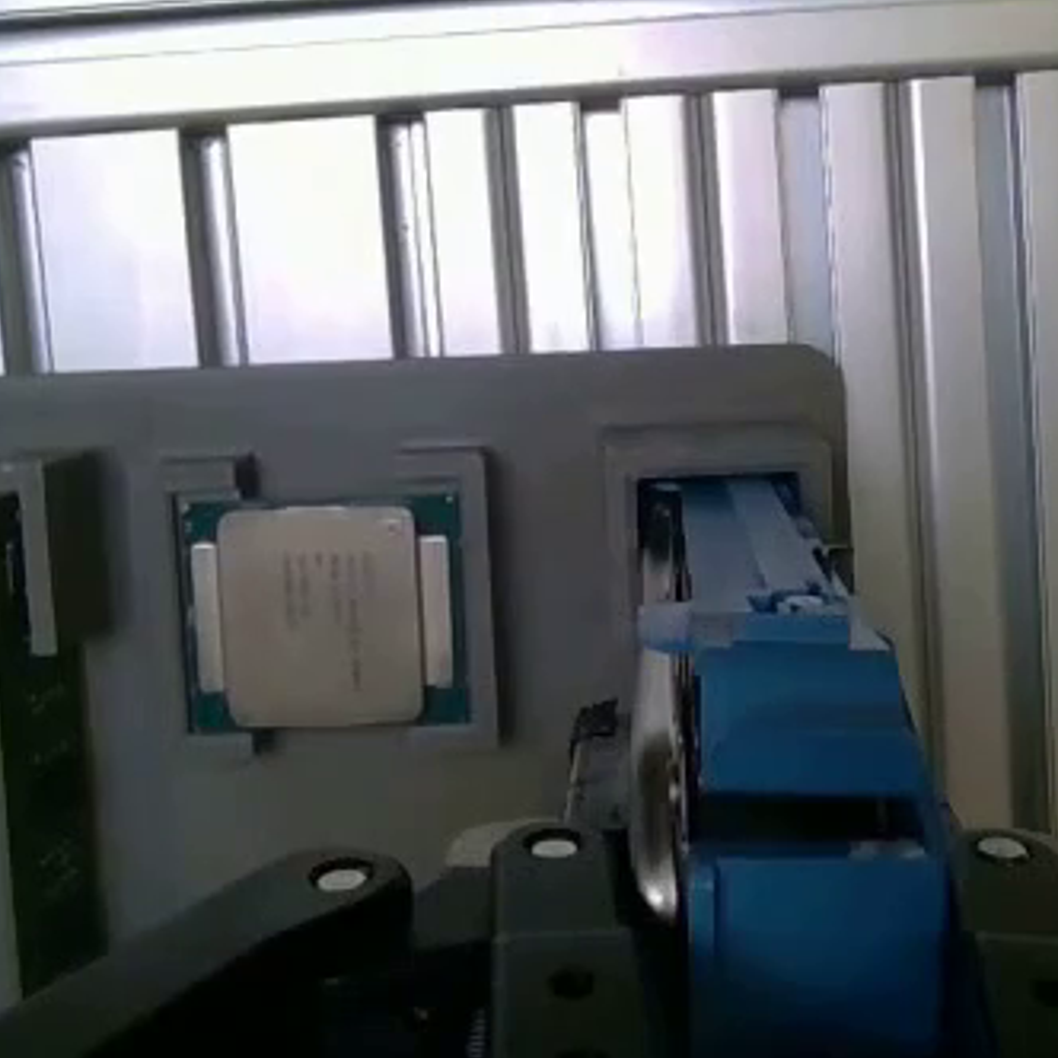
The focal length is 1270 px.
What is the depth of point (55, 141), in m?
0.25
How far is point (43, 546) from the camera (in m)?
0.23
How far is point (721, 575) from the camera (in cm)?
16.3
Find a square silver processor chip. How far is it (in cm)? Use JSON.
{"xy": [320, 616], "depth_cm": 24.1}
